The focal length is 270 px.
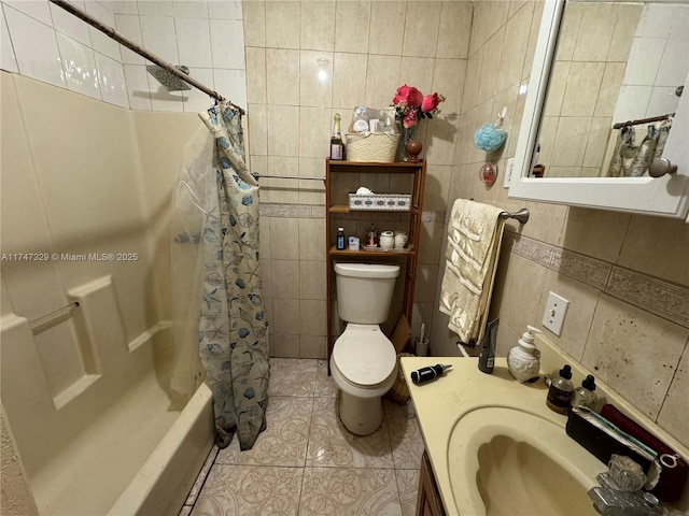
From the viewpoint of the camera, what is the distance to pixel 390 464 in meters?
1.31

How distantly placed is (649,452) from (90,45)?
239 cm

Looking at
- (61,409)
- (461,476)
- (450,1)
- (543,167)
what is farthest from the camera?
(450,1)

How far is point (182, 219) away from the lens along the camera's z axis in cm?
118

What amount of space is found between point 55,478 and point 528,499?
66.1 inches

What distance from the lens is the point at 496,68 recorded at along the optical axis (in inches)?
47.5

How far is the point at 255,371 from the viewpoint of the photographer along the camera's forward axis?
1411 millimetres

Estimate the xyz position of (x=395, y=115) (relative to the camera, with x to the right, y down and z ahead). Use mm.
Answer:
(280, -781, 1462)

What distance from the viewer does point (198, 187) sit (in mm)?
1162

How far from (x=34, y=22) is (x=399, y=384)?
7.81 ft

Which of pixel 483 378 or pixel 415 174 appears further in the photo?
pixel 415 174

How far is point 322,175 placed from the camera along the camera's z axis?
5.50 ft

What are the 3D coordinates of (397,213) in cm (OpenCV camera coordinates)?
(34, -29, 171)

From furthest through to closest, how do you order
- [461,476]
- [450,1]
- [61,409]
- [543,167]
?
[450,1]
[61,409]
[543,167]
[461,476]

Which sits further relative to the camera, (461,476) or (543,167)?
(543,167)

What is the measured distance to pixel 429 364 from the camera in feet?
2.79

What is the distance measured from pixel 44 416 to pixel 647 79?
2079 mm

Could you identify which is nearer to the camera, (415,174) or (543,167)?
(543,167)

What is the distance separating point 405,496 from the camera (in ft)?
3.89

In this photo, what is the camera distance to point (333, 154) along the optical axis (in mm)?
1480

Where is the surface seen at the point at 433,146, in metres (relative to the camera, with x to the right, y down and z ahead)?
(0.54, -0.68, 1.63)

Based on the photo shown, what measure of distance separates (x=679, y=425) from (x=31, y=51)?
224 centimetres

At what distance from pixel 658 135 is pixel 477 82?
3.89 ft
